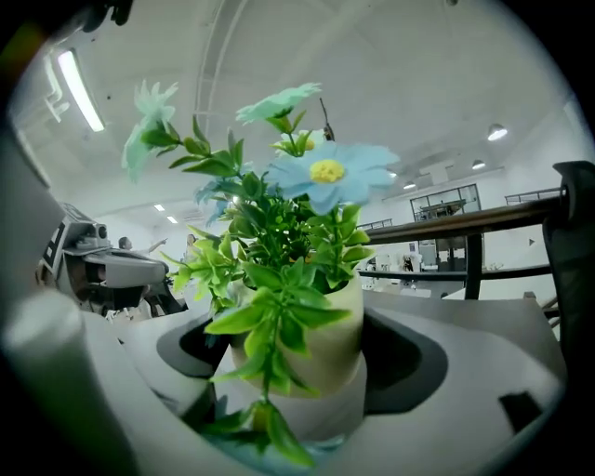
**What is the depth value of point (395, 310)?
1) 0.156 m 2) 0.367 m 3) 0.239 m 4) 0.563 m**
2

